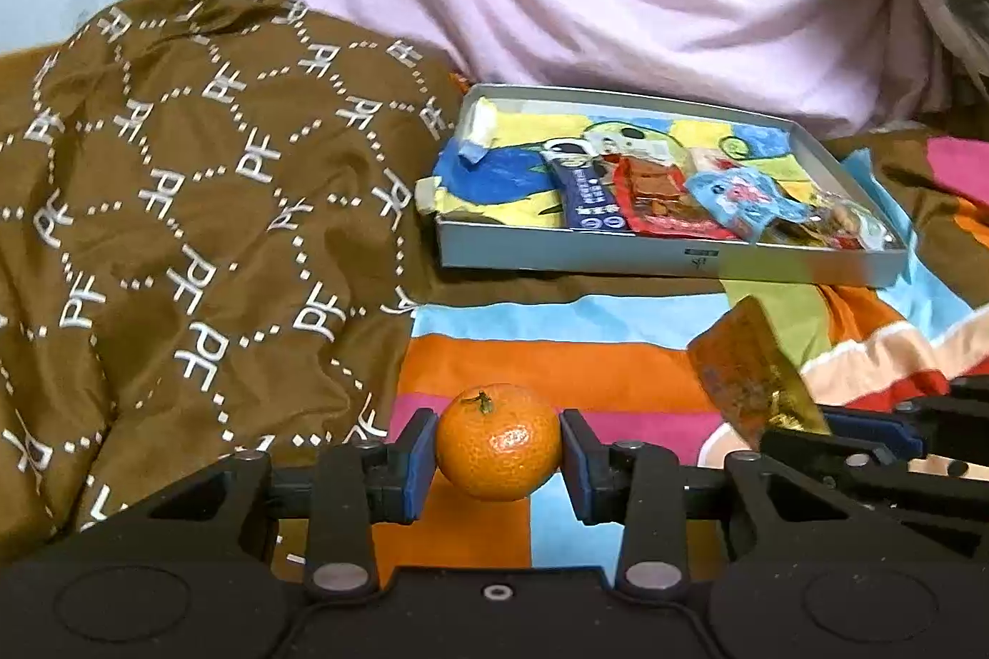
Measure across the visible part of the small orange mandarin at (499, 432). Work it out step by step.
Real span ~ 3.2 cm
Opposite edges: (499, 383), (499, 502)
Apparent span = 502 - 383 = 119 px
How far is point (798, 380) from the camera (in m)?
0.166
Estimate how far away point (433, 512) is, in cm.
22.2
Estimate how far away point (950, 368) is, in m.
0.273
